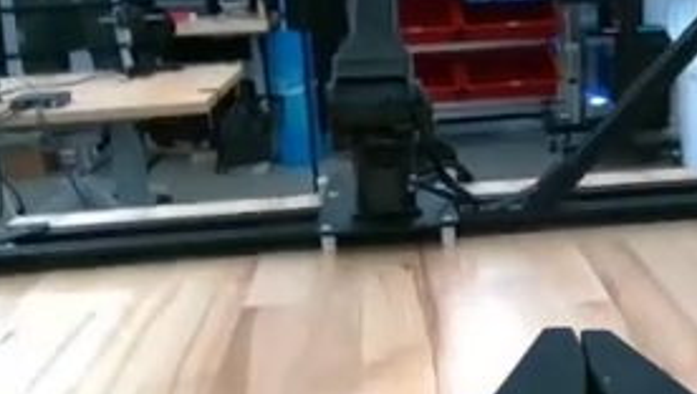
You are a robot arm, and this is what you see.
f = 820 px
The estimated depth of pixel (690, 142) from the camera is 385 centimetres.
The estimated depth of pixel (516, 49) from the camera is 484 centimetres.
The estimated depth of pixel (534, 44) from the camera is 477 centimetres.
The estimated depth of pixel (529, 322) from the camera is 57 centimetres.
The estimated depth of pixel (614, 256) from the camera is 68 centimetres.
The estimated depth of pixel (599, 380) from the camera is 8 centimetres.
